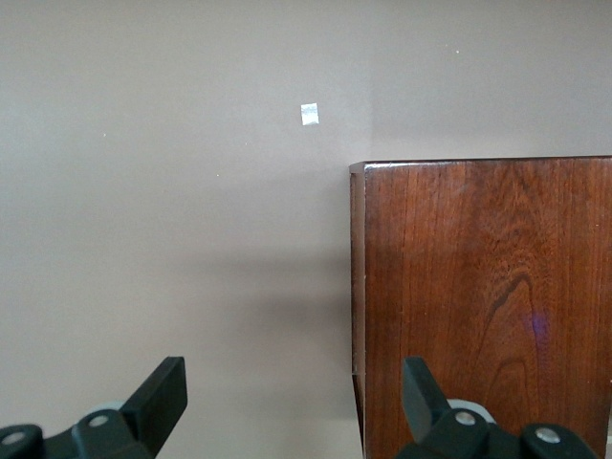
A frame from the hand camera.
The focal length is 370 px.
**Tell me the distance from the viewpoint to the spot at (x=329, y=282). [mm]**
Roughly 578 mm.

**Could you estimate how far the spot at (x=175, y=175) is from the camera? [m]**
Roughly 0.558 m.

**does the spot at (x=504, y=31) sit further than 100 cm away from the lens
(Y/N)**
N.

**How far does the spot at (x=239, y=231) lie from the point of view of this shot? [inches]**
Roughly 22.4 in.

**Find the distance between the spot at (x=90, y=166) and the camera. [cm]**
Roughly 56.0 cm.

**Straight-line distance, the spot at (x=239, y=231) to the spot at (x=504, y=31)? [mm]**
Roughly 475 mm.

